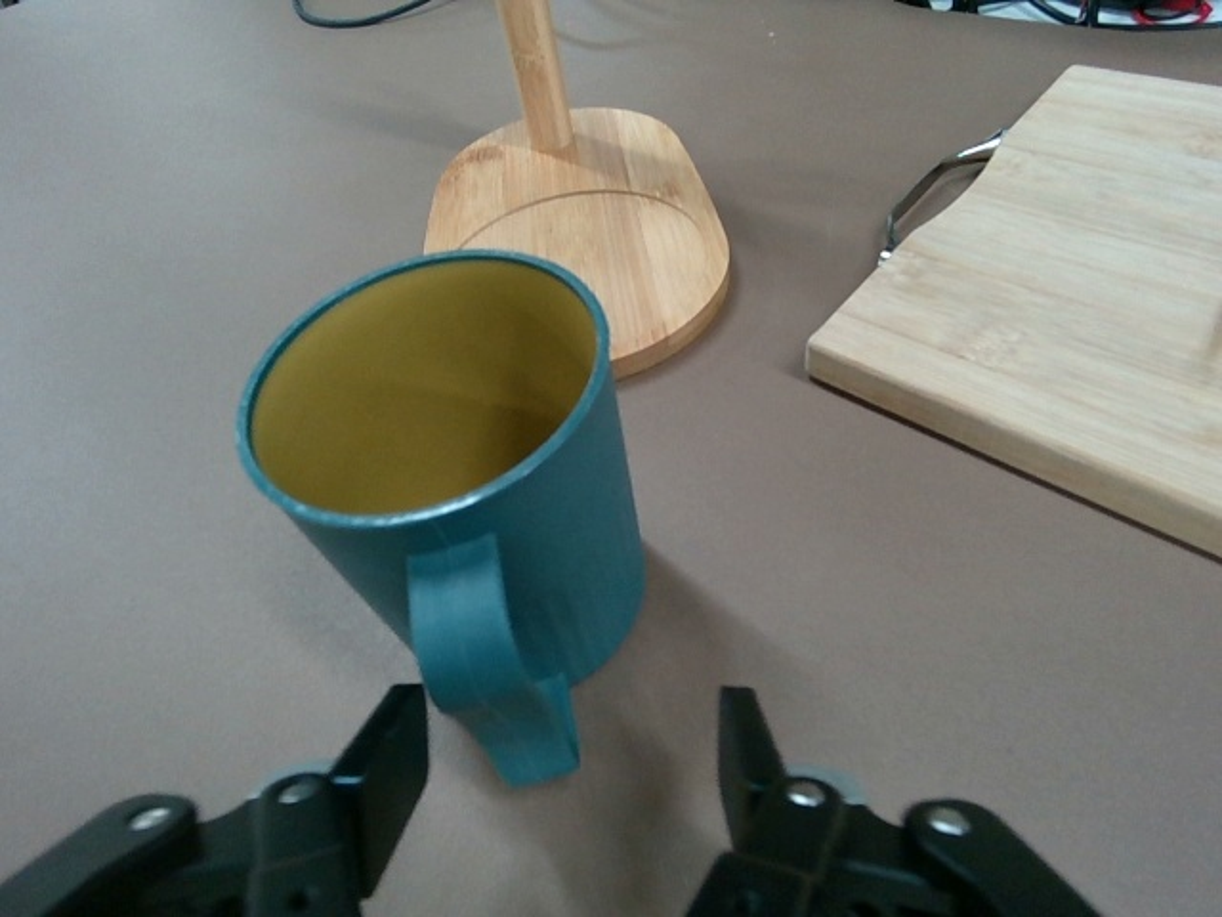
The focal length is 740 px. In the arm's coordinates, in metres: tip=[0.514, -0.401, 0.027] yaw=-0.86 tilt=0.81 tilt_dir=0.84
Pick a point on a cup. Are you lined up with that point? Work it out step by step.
Cup: pixel (430, 419)
Where the gripper would land if it went straight down: (570, 746)
Gap right in the picture ≈ -0.042 m
Gap up in the picture ≈ 0.094 m
Picture right, in the arm's axes = (cos(yaw), sin(yaw)) = (cos(-0.86), sin(-0.86)) = (0.652, -0.758)
Picture up, in the arm's axes = (-sin(yaw), cos(yaw)) = (0.758, 0.652)
Move = gap right * picture right + gap up * picture up = -0.042 * (0.652, -0.758) + 0.094 * (0.758, 0.652) = (0.044, 0.093) m
New position = tip + move = (0.514, -0.401) + (0.044, 0.093) = (0.558, -0.308) m
Distance to move = sqrt(0.044^2 + 0.093^2) = 0.103 m
Lined up (within 0.02 m)? 0.103 >= 0.02, so no
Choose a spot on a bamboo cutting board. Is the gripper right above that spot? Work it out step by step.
Bamboo cutting board: pixel (1041, 325)
Where the gripper would land if it went straight down: (570, 746)
Gap right in the picture ≈ 0.157 m
Gap up in the picture ≈ 0.139 m
Picture right, in the arm's axes = (cos(yaw), sin(yaw)) = (cos(-0.86), sin(-0.86)) = (0.652, -0.758)
Picture up, in the arm's axes = (-sin(yaw), cos(yaw)) = (0.758, 0.652)
Move = gap right * picture right + gap up * picture up = 0.157 * (0.652, -0.758) + 0.139 * (0.758, 0.652) = (0.208, -0.028) m
New position = tip + move = (0.514, -0.401) + (0.208, -0.028) = (0.722, -0.429) m
Distance to move = sqrt(0.208^2 + (-0.028)^2) = 0.210 m
Lined up (within 0.02 m)? 0.210 >= 0.02, so no
